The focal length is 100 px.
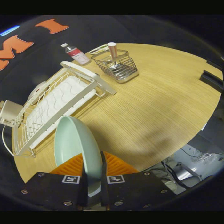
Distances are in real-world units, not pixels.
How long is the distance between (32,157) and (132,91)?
17.56 inches

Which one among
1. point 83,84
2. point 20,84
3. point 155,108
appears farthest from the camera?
point 20,84

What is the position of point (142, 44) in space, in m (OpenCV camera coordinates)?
(0.148, -0.327, 0.346)

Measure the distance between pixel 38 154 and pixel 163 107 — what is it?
0.434 meters

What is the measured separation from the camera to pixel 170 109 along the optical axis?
218mm

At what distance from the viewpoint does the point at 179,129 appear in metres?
0.194

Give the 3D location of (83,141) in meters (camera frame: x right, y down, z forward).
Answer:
(-0.031, 0.037, 0.107)

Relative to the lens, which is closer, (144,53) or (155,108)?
(155,108)

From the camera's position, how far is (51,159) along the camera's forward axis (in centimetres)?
26.3

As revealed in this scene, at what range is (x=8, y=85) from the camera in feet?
1.577

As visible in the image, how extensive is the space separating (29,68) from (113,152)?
80.8 centimetres

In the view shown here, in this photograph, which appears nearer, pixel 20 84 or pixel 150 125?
pixel 150 125

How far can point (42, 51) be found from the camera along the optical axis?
1.600 feet

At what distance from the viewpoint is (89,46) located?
65.4 centimetres

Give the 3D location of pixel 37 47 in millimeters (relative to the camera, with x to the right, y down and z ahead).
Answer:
(-469, -528, 446)

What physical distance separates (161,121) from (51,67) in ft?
2.614

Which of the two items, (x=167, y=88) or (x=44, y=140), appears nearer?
(x=167, y=88)

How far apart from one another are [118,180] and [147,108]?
198 mm

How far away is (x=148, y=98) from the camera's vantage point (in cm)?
24.4

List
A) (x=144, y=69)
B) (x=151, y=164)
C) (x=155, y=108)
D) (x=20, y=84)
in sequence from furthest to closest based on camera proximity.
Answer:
(x=20, y=84) > (x=144, y=69) > (x=155, y=108) > (x=151, y=164)

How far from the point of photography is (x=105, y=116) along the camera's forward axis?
26.3cm

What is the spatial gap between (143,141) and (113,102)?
0.133 m

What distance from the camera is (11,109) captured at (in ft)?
1.368
